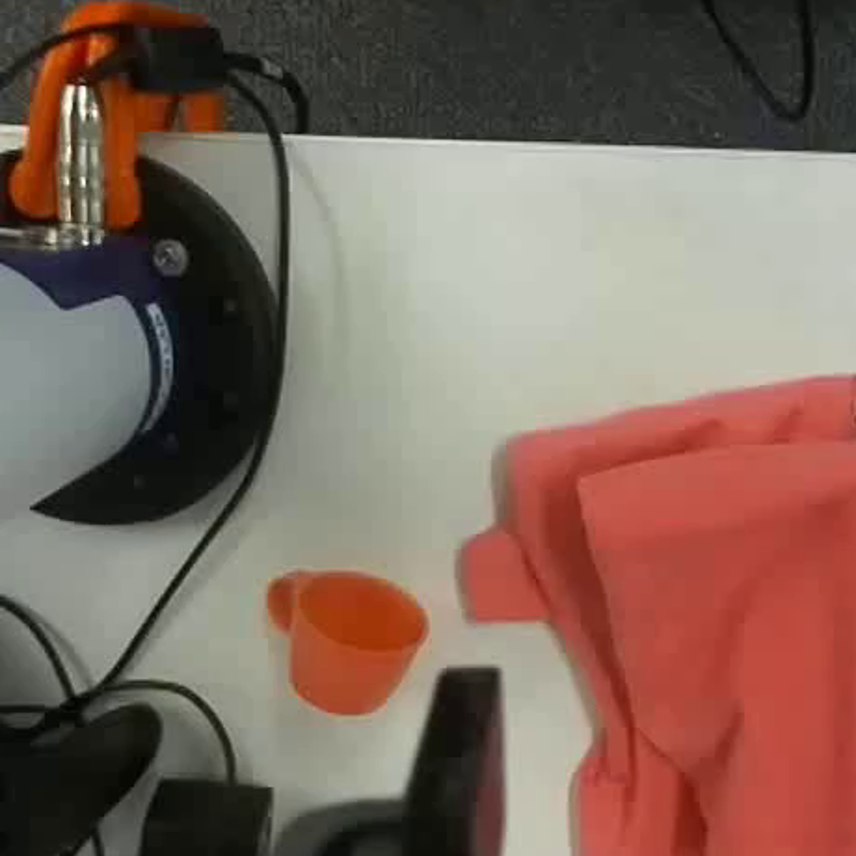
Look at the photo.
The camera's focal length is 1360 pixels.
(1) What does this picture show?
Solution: A white table seen from above holds a small orange cup, a piece of coral-red fabric, black cables and part of a robot's base, with dark carpet beyond the edge.
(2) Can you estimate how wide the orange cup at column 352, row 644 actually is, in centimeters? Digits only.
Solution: 6.1
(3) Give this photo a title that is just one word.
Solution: Tabletop
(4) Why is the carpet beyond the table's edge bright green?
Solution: The carpet isn't bright green; it's dark grey.
